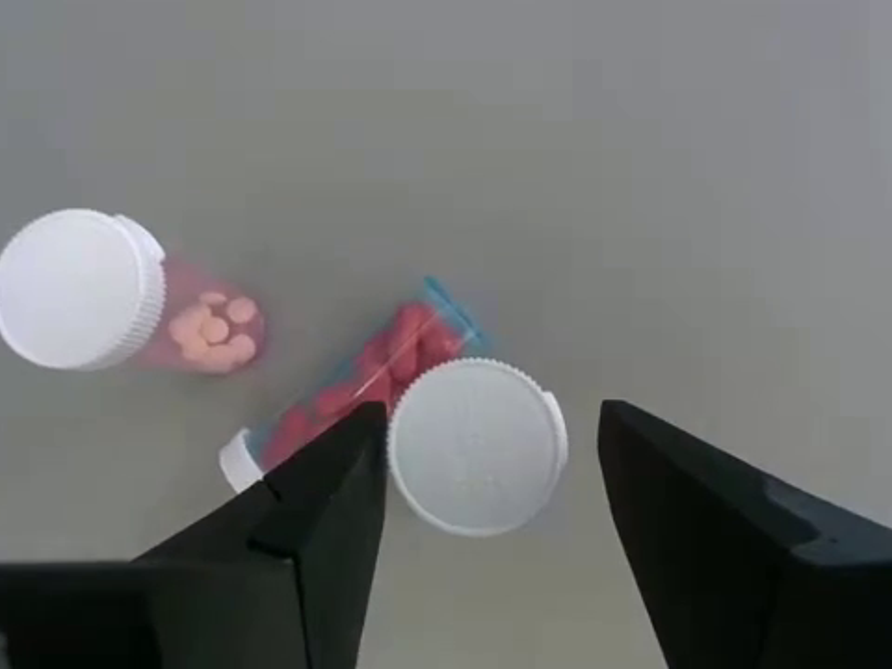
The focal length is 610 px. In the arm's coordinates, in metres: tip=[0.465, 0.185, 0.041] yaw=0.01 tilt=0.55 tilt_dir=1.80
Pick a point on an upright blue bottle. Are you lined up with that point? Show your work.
Upright blue bottle: at (474, 443)
Going straight down, the gripper lands at: (509, 435)
Error right in the image: about -0.004 m
Error up in the image: about -0.001 m
Image right, in the arm's axes = (cos(yaw), sin(yaw)) = (cos(0.01), sin(0.01)) = (1.000, 0.010)
Image up, in the arm's axes = (-sin(yaw), cos(yaw)) = (-0.010, 1.000)
Move = error right * image right + error up * image up = -0.004 * (1.000, 0.010) + (-0.001) * (-0.010, 1.000) = (-0.004, -0.001) m
Goal = tip + move = (0.465, 0.185) + (-0.004, -0.001) = (0.461, 0.184) m
Length of the move = sqrt((-0.004)^2 + (-0.001)^2) = 0.004 m
Lined up (within 0.02 m)? 0.004 < 0.02, so yes
